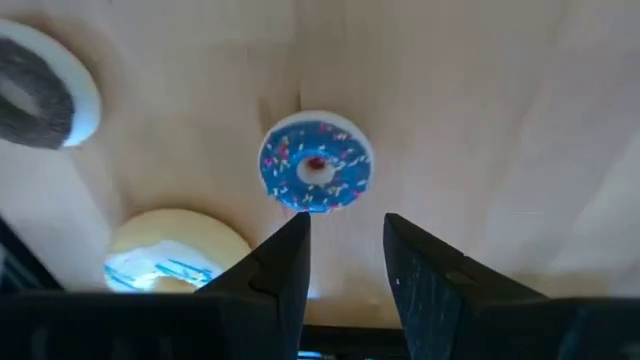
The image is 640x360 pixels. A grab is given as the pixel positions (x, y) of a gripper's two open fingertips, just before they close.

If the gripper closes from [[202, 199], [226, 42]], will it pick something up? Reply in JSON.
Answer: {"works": false, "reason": "misses"}

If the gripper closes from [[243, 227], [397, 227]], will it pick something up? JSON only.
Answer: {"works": false, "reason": "misses"}

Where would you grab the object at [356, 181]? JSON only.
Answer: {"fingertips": [[241, 148], [392, 165]]}

